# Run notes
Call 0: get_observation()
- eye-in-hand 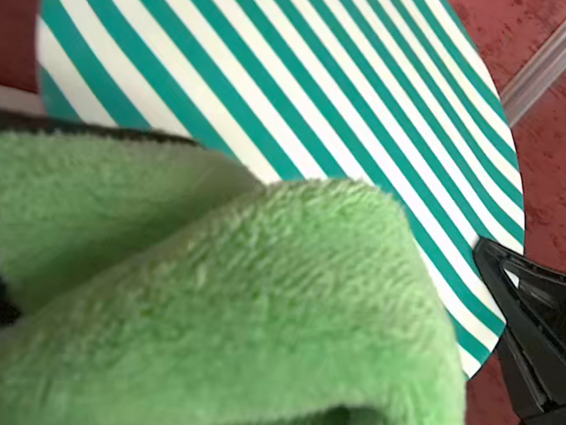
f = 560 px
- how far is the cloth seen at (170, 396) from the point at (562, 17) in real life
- around 812 mm
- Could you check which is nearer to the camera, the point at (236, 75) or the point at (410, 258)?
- the point at (410, 258)
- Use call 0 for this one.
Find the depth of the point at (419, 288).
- around 79 mm
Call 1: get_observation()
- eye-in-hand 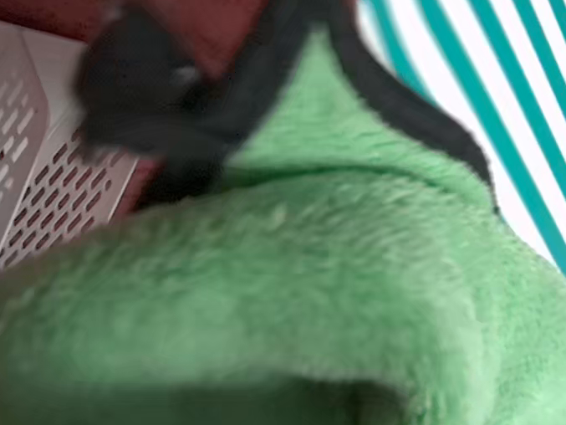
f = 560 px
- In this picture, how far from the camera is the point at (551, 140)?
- around 165 mm
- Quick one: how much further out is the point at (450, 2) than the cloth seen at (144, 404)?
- around 49 mm
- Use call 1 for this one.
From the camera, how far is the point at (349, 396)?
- around 80 mm
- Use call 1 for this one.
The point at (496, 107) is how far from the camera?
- around 145 mm
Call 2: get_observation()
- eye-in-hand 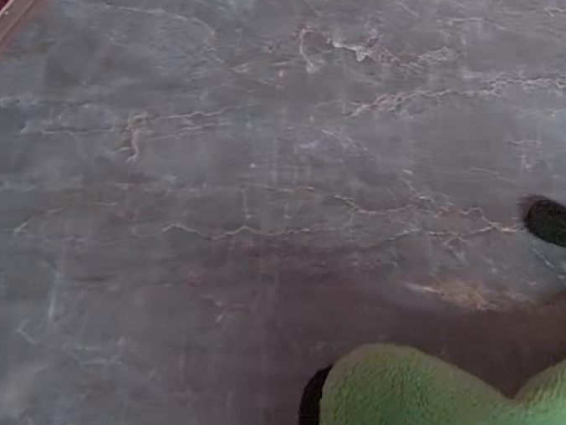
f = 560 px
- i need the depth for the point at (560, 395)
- around 158 mm
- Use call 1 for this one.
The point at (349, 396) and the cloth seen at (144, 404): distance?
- around 26 mm
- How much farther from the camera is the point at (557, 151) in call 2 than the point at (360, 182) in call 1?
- 160 mm
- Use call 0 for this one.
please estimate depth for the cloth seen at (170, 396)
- around 77 mm
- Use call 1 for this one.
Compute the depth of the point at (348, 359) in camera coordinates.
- around 76 mm
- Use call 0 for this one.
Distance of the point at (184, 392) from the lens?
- around 77 mm
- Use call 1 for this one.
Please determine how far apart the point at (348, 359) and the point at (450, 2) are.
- around 90 mm
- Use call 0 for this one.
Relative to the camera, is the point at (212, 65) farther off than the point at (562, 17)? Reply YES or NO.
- NO
